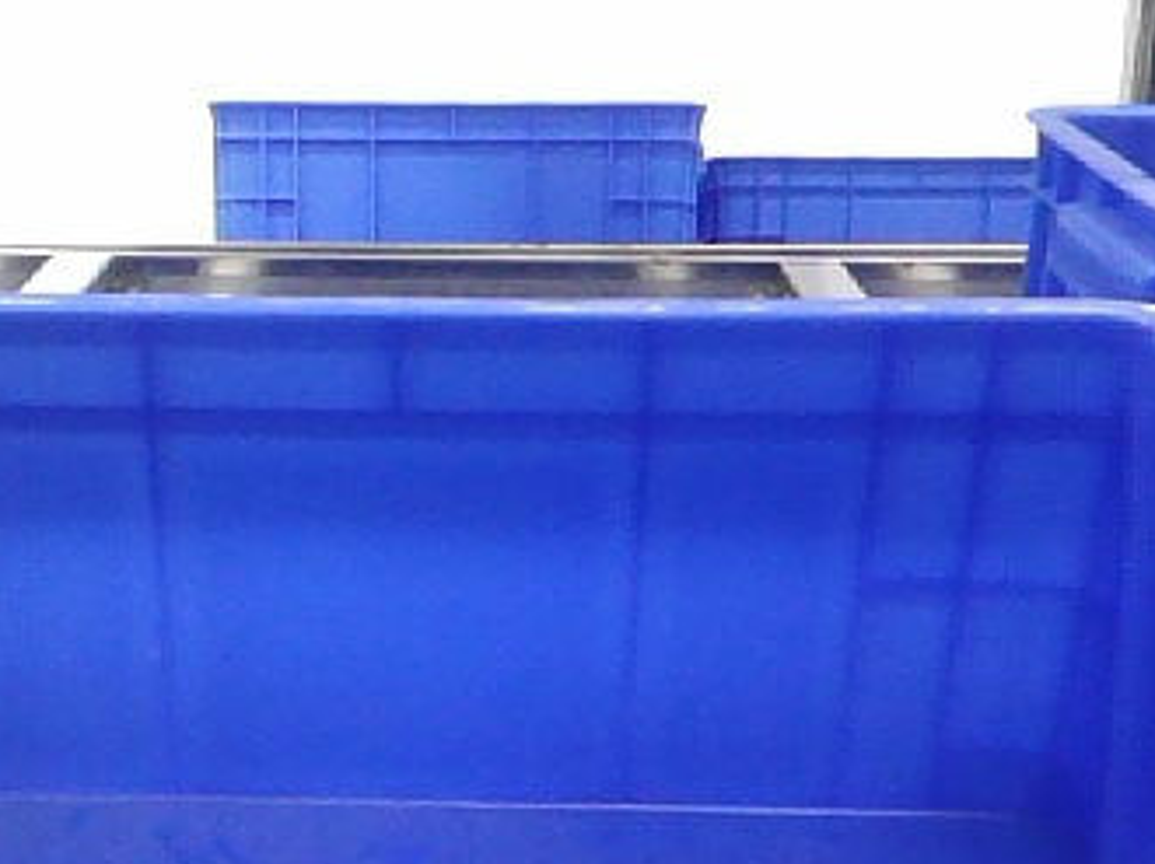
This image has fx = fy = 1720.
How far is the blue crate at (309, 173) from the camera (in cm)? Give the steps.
Real span ≈ 42.1 cm
Edges: (218, 171), (698, 171)
Apparent span = 698 − 218 = 480 px
Distance = focal length × real span ÷ apparent span = 1720 × 42.1 ÷ 480 = 150.9 cm
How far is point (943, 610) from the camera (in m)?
0.501
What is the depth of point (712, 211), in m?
1.848
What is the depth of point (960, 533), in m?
0.491
